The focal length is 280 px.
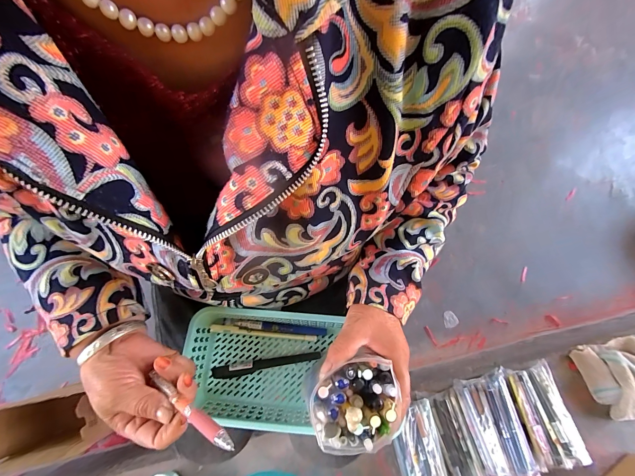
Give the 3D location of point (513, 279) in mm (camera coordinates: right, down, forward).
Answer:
(592, 126, 851)

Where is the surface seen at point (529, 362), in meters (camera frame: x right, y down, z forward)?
(0.466, 0.274, 0.621)

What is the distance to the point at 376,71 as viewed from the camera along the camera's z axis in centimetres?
16.9

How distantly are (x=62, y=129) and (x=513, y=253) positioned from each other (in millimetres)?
1030

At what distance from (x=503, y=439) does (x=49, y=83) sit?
2.385 ft

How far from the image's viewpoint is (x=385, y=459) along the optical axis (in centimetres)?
57.5

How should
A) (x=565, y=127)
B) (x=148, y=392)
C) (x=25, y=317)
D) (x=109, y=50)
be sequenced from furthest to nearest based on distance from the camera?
(x=565, y=127), (x=25, y=317), (x=148, y=392), (x=109, y=50)

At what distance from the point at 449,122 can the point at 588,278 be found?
3.291 ft

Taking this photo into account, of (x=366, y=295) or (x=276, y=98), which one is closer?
(x=276, y=98)

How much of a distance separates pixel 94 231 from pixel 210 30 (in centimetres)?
17.2

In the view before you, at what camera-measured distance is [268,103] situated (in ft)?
0.488

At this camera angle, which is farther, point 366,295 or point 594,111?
point 594,111

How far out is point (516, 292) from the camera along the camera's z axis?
843 millimetres

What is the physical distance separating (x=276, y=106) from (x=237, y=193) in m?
0.051

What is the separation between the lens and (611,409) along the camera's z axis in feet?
1.916

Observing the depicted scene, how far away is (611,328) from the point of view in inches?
27.87

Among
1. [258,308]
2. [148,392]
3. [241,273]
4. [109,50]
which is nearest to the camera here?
[109,50]

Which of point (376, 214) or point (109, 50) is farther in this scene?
point (376, 214)

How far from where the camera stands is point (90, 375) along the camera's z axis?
25.9 centimetres

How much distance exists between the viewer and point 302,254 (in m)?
0.242

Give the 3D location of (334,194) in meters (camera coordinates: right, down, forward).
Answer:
(0.013, -0.032, 0.211)

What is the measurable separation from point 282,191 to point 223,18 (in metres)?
0.087

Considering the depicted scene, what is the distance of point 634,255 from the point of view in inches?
34.87
